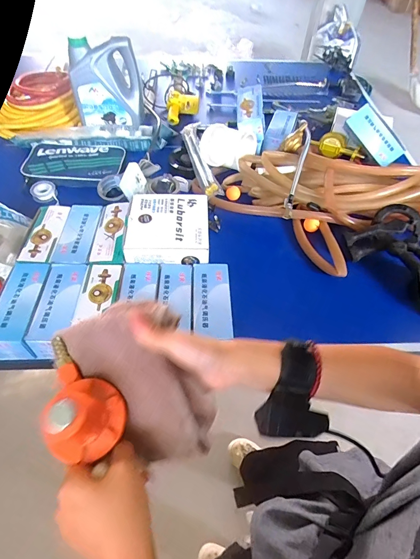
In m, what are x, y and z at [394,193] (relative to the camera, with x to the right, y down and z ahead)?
(0.479, -0.223, 0.882)

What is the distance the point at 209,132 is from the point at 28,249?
23.06 inches

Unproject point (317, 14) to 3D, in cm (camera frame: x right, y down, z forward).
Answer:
(70.9, -175.2, 224.4)

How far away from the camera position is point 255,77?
4.725 ft

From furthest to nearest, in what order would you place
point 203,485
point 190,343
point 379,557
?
point 203,485, point 190,343, point 379,557

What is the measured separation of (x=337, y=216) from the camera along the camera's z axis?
87.5cm

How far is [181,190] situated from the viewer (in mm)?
957

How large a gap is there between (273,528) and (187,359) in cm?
22.7

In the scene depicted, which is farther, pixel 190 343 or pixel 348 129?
pixel 348 129

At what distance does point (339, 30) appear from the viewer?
2308 mm

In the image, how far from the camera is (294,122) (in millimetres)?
1147

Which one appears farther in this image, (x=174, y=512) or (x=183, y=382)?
(x=174, y=512)

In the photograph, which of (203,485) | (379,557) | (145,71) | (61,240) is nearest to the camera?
(379,557)

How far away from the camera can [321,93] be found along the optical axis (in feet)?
4.514

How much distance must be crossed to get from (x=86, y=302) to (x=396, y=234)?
2.388 ft

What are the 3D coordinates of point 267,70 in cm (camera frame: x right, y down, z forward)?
(25.1, -91.9, 148.8)

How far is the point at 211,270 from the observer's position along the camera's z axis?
72.2cm

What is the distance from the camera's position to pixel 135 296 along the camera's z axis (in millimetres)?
675

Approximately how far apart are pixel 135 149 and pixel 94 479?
3.270 ft

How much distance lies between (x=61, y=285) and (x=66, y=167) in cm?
44.8

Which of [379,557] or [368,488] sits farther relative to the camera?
[368,488]

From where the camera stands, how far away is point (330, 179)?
0.963 meters

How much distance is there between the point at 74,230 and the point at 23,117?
595mm
